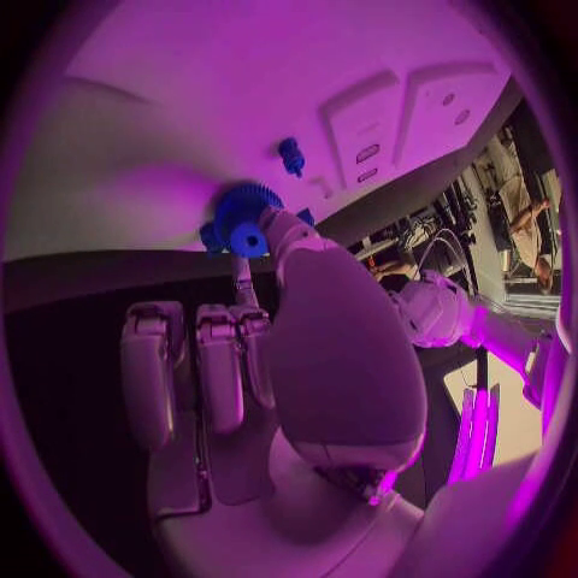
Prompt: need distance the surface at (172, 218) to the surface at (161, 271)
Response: 10.5 cm

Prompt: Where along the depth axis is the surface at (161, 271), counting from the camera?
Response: 17.7 cm

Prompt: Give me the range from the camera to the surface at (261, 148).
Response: 8.7 cm

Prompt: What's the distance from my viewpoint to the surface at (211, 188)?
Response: 9.9 cm

